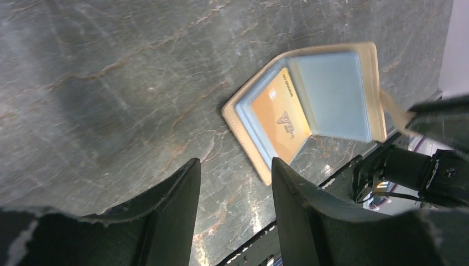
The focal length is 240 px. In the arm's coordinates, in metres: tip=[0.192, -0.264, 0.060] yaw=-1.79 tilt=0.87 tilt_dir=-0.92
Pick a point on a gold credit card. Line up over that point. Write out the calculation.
Gold credit card: pixel (277, 108)
Spot straight below the gripper: (195, 143)
Gap right in the image ~ 0.082 m
Gap up in the image ~ 0.021 m
Image right, in the arm's axes = (cos(yaw), sin(yaw)) = (cos(-1.79), sin(-1.79)) = (-0.217, -0.976)
Image up, in the arm's axes = (-sin(yaw), cos(yaw)) = (0.976, -0.217)
Move = gap right * image right + gap up * image up = 0.082 * (-0.217, -0.976) + 0.021 * (0.976, -0.217) = (0.003, -0.085) m
Goal = tip + move = (0.192, -0.264) + (0.003, -0.085) = (0.195, -0.349) m
Length of the move = sqrt(0.003**2 + (-0.085)**2) = 0.085 m
Lined up already (within 0.02 m)? 0.085 >= 0.02, so no
